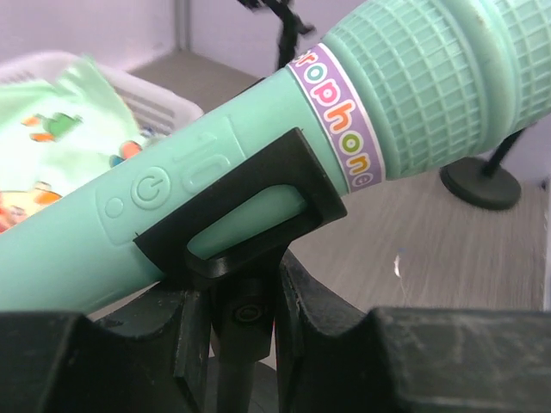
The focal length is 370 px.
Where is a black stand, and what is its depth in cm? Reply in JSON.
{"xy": [474, 178], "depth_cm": 52.9}
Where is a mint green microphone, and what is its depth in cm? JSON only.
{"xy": [431, 75], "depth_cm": 7.1}
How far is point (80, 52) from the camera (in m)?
0.62
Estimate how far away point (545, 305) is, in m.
0.41
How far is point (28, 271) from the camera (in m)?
0.09
